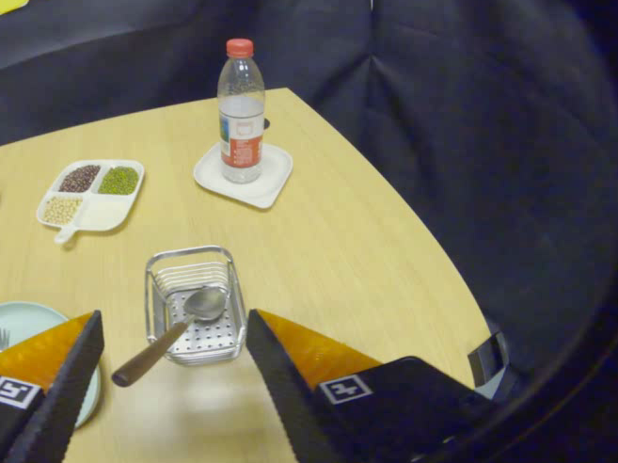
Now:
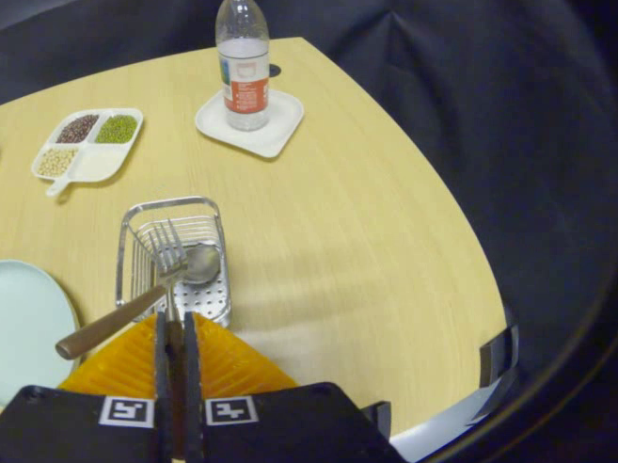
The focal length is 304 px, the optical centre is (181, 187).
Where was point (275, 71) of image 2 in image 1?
[266, 125]
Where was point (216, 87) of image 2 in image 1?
[212, 142]
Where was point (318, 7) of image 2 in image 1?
[302, 55]
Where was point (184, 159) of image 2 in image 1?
[185, 210]
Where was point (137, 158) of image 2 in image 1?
[141, 209]
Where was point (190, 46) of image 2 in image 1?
[184, 99]
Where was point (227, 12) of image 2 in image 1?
[229, 72]
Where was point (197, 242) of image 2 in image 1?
[203, 285]
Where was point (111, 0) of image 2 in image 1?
[109, 48]
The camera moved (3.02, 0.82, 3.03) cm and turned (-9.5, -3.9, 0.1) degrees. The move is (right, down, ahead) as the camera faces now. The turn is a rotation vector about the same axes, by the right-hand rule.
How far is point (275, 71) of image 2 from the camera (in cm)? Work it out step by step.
In image 1: (266, 125)
Lens distortion: too large to triangulate
Estimated depth ≈ 49.8 cm
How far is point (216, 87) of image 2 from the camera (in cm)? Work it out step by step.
In image 1: (212, 142)
Lens distortion: too large to triangulate
Estimated depth ≈ 49.6 cm
